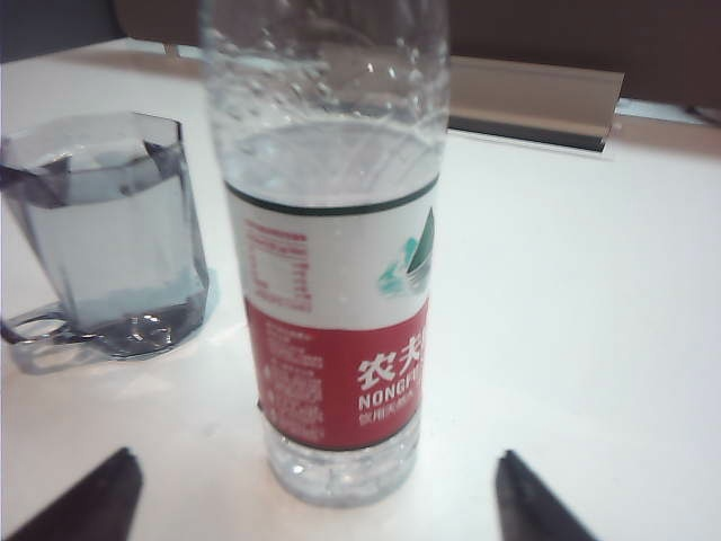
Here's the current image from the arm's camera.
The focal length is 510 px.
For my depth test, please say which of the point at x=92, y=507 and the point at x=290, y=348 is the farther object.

The point at x=290, y=348 is further away.

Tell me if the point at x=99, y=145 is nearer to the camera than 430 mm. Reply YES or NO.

YES

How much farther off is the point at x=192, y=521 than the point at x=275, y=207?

67 mm more distance.

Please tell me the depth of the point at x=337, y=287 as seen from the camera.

It's about 132 mm away.

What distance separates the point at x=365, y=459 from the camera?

Somewhere near 174 mm.

